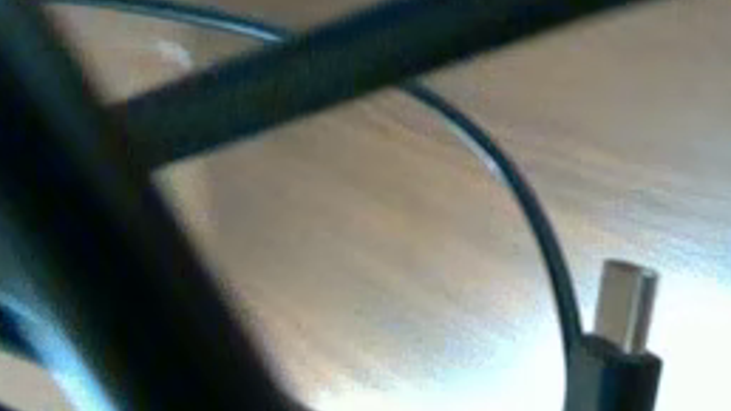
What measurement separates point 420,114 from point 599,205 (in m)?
0.164

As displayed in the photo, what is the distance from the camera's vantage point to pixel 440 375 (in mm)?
598

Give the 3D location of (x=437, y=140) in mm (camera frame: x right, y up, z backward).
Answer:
(45, 38, -552)

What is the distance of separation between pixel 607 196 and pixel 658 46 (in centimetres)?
7.8

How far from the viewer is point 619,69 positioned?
0.405m

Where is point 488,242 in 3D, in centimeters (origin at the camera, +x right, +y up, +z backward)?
(7.1, -2.1, -52.2)

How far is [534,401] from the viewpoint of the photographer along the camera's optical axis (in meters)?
0.507

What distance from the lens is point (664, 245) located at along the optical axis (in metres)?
0.396

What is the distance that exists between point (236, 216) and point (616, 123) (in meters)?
0.525

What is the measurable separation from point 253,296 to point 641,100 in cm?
55.1

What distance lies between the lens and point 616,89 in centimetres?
40.9

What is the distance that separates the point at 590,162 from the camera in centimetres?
43.3

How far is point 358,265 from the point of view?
0.679 metres

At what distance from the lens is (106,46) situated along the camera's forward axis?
900mm

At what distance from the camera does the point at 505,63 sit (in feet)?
1.583

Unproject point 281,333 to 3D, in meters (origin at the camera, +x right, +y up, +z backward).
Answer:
(-0.069, -0.113, -0.836)
